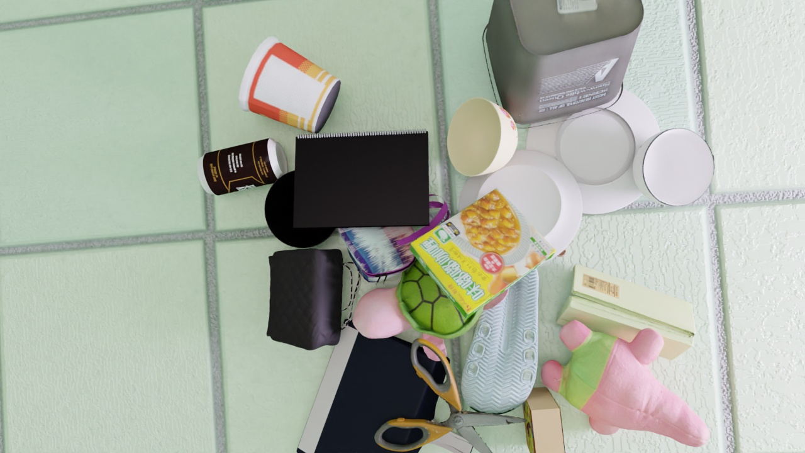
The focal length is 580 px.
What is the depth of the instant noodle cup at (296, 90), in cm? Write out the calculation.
Opposite edges: (245, 70), (335, 102)
Physical span ≈ 15.1 cm
Span in pixels = √((335 - 245)² + (102 - 70)²) = 96 px
Depth = focal length · physical span / span in pixels = 580 · 15.1 / 96 = 91.2 cm
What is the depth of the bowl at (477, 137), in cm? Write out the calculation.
Opposite edges: (481, 97), (481, 175)
Physical span ≈ 12.0 cm
Span in pixels = 175 - 97 = 78 px
Depth = focal length · physical span / span in pixels = 580 · 12.0 / 78 = 89.2 cm
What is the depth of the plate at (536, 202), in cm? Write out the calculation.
Opposite edges: (467, 179), (579, 230)
Physical span ≈ 18.9 cm
Span in pixels = √((579 - 467)² + (230 - 179)²) = 123 px
Depth = focal length · physical span / span in pixels = 580 · 18.9 / 123 = 89.1 cm
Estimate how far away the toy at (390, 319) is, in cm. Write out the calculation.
Opposite edges: (360, 298), (499, 303)
Physical span ≈ 21.0 cm
Span in pixels = √((499 - 360)² + (303 - 298)²) = 139 px
Depth = focal length · physical span / span in pixels = 580 · 21.0 / 139 = 87.6 cm
